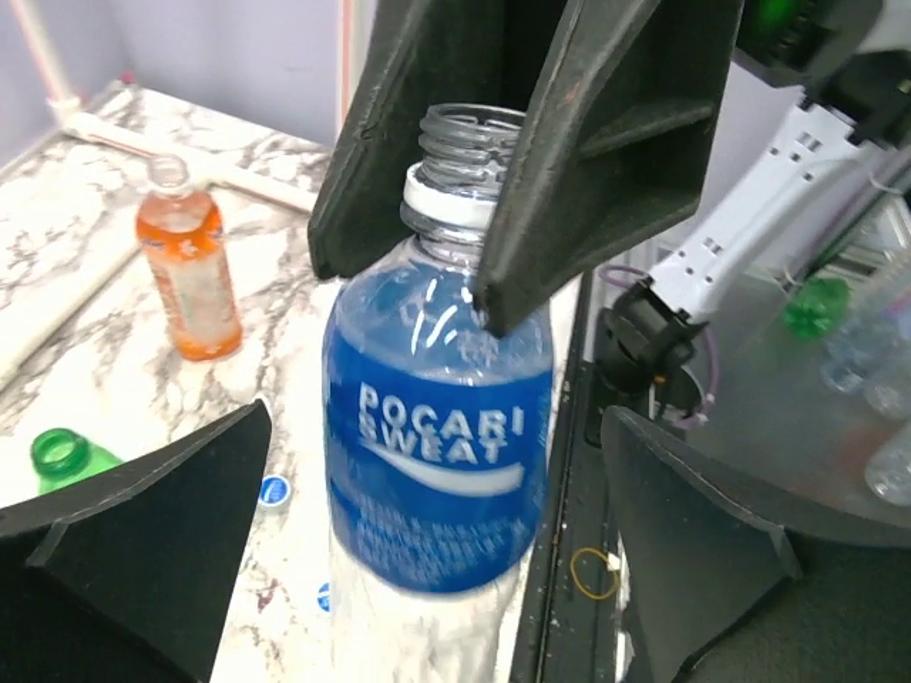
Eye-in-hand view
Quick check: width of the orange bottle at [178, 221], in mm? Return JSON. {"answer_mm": 59}
